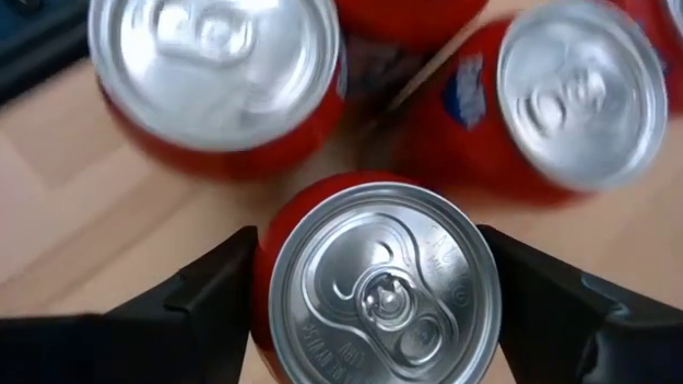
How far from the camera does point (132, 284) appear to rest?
0.587 feet

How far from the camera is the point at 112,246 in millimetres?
179

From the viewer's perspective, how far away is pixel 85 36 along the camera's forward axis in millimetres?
184

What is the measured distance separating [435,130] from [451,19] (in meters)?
0.032

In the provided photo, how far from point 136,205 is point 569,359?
0.191 m

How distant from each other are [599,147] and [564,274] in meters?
0.042

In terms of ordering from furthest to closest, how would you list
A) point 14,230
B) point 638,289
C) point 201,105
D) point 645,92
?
point 638,289
point 14,230
point 645,92
point 201,105

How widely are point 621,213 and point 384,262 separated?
241mm

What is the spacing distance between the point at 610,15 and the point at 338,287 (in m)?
0.106

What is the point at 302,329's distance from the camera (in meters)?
0.077

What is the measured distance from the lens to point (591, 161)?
9.5 centimetres

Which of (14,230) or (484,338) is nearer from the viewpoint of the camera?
(484,338)

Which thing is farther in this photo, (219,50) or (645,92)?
(645,92)

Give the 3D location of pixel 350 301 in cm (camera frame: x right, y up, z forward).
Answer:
(0.2, -2.4, 7.8)

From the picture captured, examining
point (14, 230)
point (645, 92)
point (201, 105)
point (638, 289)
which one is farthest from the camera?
point (638, 289)

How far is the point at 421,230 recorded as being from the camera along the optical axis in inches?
3.26

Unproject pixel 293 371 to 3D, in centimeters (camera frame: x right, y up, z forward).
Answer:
(-1.0, -3.8, 7.5)

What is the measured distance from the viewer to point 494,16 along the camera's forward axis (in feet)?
0.788

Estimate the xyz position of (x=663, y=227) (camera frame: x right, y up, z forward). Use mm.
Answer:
(222, -24, 247)

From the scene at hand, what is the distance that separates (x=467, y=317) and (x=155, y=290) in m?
0.067

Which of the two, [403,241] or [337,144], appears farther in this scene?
[337,144]

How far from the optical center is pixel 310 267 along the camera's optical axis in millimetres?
78

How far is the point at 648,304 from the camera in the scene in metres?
0.063
